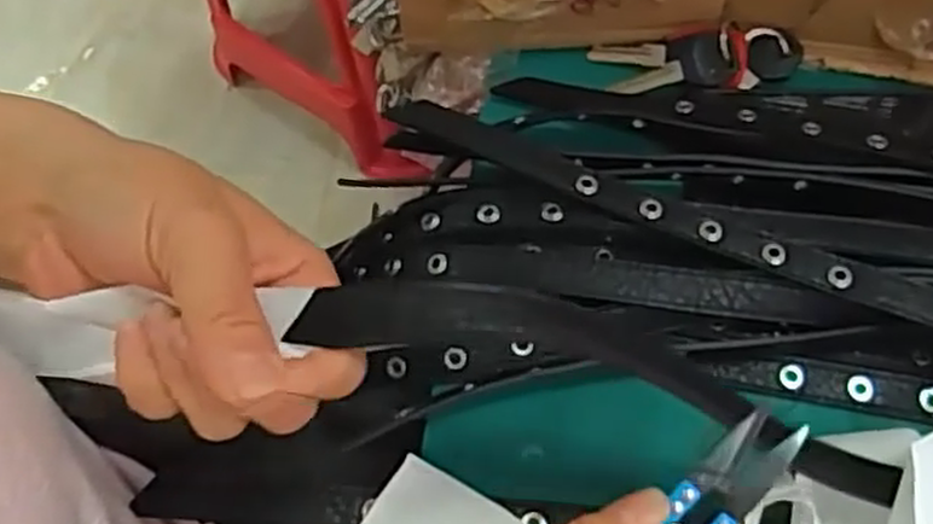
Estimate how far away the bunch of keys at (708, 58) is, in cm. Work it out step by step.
Endpoints: (589, 59), (803, 54)
Actual span ≈ 11.1 cm
Span in the image = √((803 − 589)² + (59 − 54)²) = 214 px
Focal length ≈ 900 px
Depth = focal length × actual span / span in the image = 900 × 11.1 / 214 = 46.7 cm
